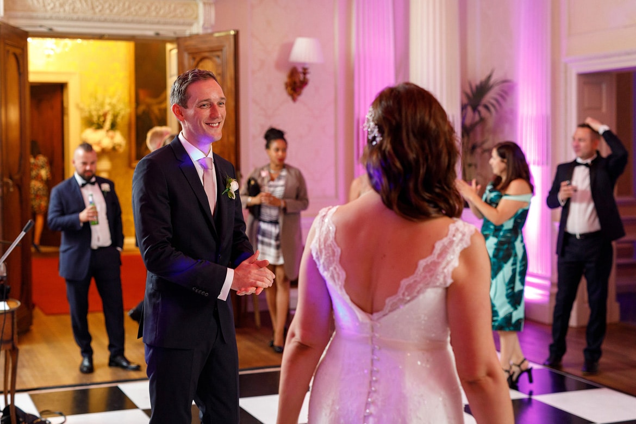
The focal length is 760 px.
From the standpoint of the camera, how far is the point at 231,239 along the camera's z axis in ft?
9.06

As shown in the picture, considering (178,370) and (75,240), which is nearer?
(178,370)

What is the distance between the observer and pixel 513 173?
16.3 feet

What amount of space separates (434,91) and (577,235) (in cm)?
233

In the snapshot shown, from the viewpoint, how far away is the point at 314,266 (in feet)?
5.81

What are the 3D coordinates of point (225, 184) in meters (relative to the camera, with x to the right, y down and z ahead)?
(-0.34, -0.10, 2.76)

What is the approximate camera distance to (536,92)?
24.3ft

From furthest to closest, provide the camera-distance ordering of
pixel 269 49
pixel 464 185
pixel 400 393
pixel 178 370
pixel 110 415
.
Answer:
pixel 269 49 → pixel 464 185 → pixel 110 415 → pixel 178 370 → pixel 400 393

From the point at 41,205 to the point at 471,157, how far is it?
743cm

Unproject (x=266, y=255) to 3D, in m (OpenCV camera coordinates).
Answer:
(-0.42, 0.36, 6.22)

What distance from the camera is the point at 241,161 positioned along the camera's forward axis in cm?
771

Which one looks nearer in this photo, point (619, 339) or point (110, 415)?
point (110, 415)

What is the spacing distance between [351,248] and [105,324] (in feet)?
14.2

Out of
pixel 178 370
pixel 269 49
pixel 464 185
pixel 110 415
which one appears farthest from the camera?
pixel 269 49

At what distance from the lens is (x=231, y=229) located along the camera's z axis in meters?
2.76

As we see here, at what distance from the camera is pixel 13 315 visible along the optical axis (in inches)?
149

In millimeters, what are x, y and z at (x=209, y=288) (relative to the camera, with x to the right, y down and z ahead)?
(-365, 257, 2541)

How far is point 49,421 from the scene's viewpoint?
419 centimetres

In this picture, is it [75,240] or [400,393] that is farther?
[75,240]

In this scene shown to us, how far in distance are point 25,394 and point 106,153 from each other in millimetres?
8301

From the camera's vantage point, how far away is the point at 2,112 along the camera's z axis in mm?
6562

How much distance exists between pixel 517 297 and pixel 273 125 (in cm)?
374

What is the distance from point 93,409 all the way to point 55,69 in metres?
9.43
